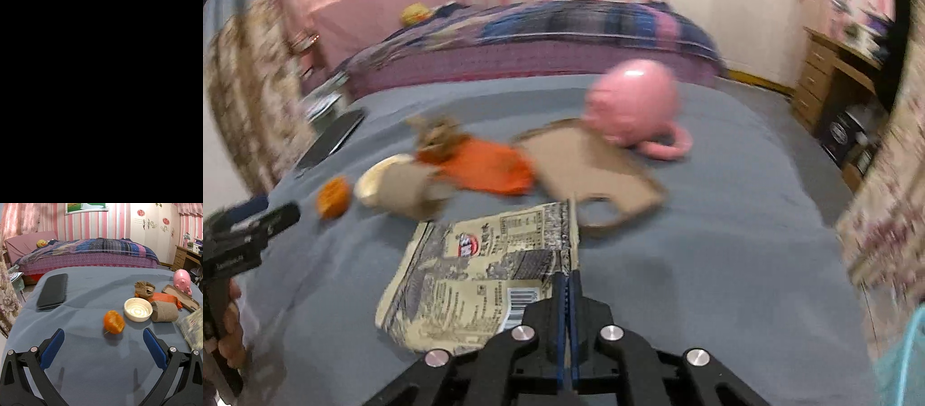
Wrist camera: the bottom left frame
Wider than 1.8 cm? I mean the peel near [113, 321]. yes
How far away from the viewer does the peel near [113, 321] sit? approx. 15 cm
